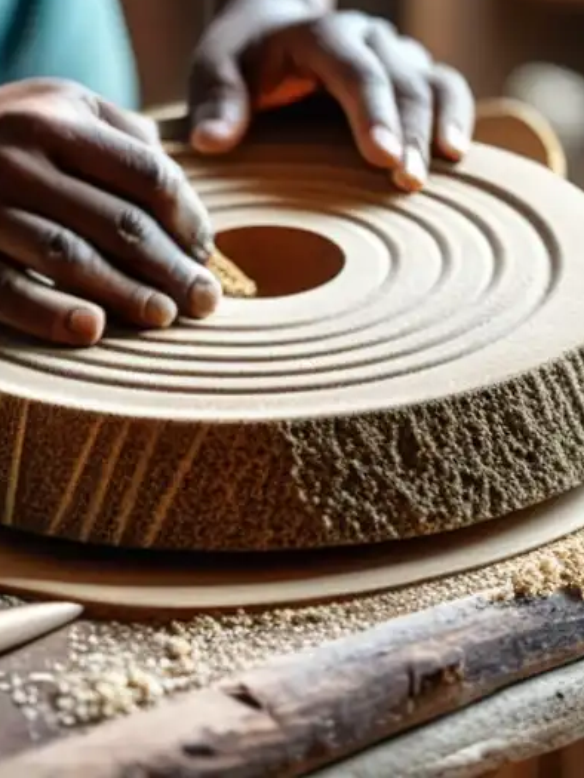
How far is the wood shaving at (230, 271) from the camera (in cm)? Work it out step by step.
Edge pixels: (211, 253), (256, 296)
Actual size ≈ 4.1 cm
Apparent size = √((256 - 211)² + (296 - 253)²) = 62 px
Focal length ≈ 2200 px
Distance from the camera = focal length · actual size / apparent size = 2200 · 4.1 / 62 = 145.5 cm
